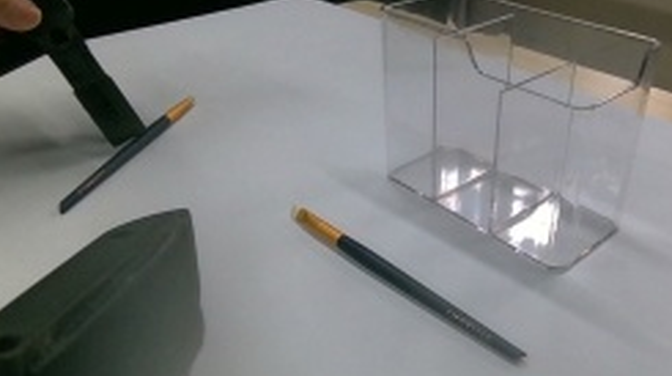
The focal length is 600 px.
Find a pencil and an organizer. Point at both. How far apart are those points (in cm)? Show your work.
Pencil: at (316, 226), depth ≈ 30.5 cm
Organizer: at (530, 105), depth ≈ 25.3 cm
Difference across the image ≈ 11.4 cm
Depth difference = 30.5 - 25.3 = 5.2 cm
Straight-line distance = √(difference across the image² + depth difference²) = √(11.4² + 5.2²) = 12.5 cm
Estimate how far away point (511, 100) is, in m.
0.26
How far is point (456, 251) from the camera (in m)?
0.30
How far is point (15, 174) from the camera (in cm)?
35.5
